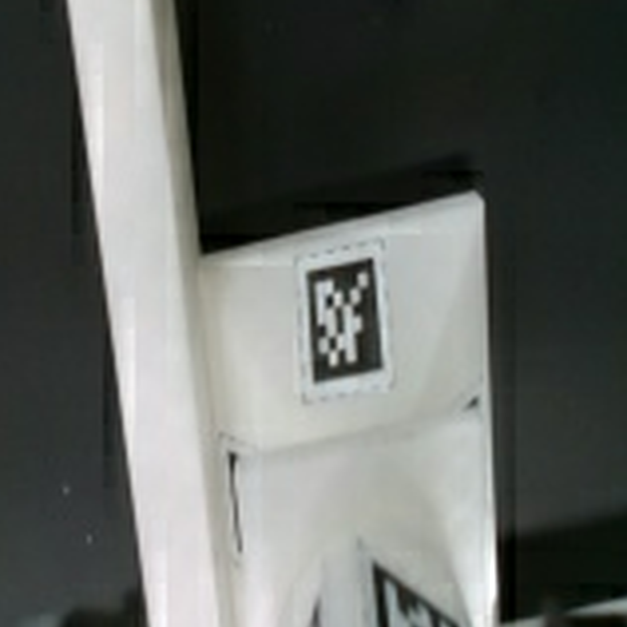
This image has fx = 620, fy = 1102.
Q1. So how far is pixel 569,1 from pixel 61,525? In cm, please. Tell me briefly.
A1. ~18.7 centimetres

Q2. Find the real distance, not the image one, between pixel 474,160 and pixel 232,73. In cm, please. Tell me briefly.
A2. Roughly 7.5 centimetres.

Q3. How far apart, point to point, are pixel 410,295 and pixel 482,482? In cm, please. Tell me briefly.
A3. About 5.0 centimetres.

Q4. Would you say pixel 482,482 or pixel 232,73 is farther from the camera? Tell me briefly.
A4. Pixel 232,73 is deeper.

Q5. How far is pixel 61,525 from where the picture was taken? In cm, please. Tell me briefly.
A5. Around 21.2 centimetres.

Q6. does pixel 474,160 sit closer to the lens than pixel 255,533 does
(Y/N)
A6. N.

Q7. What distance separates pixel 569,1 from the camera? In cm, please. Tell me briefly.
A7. That's 18.7 centimetres.

